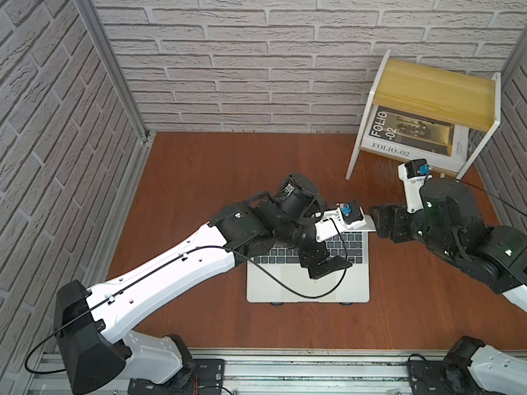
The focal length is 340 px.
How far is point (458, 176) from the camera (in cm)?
91.3
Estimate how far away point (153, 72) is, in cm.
107.6
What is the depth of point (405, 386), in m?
0.755
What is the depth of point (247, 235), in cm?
48.8
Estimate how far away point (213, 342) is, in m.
0.804
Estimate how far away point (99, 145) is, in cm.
99.2
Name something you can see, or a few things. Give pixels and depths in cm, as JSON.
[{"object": "Folio 02 book", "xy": [393, 131], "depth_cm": 96.2}]
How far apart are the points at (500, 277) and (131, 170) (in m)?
1.103
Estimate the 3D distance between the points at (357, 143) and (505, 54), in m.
0.524
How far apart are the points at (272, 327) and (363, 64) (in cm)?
78.0
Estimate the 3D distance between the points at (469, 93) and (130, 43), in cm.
94.0
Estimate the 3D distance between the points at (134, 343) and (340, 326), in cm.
48.8
